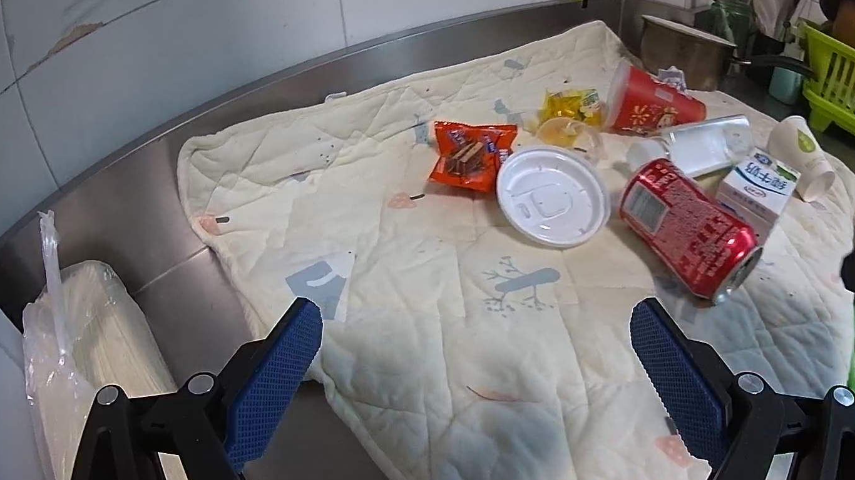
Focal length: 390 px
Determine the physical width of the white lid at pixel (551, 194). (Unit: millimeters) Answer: 95 mm
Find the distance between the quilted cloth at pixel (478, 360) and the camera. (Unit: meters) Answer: 0.216 m
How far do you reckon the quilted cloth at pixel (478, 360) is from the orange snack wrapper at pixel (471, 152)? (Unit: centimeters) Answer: 19.0 cm
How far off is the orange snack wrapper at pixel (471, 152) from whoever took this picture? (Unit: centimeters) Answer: 34.7 cm
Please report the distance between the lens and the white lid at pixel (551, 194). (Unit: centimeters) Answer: 31.8 cm
